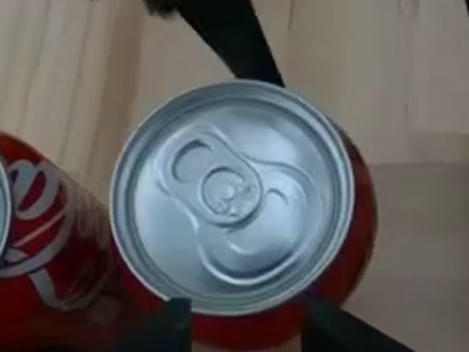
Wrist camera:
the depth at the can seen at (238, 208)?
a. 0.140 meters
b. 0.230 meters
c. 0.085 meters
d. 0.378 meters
a
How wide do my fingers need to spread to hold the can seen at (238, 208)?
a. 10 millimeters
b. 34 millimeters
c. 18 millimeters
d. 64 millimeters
d
